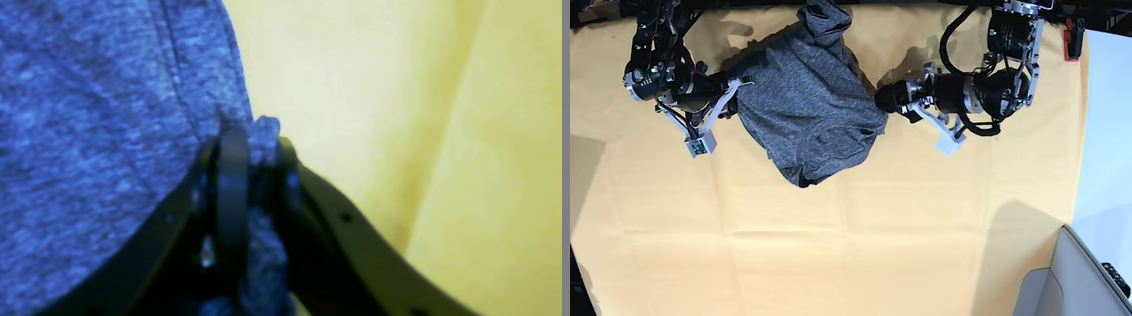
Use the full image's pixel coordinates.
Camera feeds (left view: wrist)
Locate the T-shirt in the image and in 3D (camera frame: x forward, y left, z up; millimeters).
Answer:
(16, 128), at (115, 84, 9)

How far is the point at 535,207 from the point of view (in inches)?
4.68

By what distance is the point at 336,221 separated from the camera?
0.082 meters

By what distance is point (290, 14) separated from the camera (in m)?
0.120

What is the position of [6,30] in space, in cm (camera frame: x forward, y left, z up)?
(11.5, 8.6, 4.0)

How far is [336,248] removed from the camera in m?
0.075

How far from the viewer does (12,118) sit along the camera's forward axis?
11.5 cm

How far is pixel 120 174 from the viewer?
115 millimetres

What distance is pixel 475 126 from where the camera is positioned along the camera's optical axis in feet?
0.389

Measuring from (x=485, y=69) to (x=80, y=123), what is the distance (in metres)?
0.127

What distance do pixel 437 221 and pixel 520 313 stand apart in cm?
4.3

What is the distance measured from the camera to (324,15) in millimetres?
119

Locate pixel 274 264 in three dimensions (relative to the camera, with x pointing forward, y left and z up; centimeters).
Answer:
(9.4, 0.2, -2.8)

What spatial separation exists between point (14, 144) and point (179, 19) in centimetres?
6.5

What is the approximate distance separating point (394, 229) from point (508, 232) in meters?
0.036
